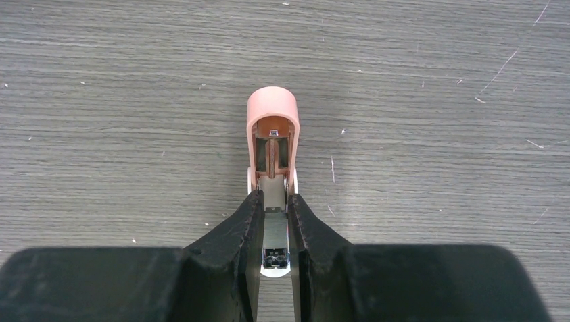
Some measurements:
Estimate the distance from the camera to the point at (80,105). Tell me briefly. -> The point at (80,105) sits 176 millimetres from the camera.
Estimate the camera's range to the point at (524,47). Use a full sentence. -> The point at (524,47) lies at roughly 200 millimetres from the camera.
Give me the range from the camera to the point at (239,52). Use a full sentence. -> Relative to the camera, the point at (239,52) sits at a depth of 185 millimetres.
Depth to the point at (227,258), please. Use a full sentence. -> The estimated depth of the point at (227,258) from the camera is 68 millimetres.
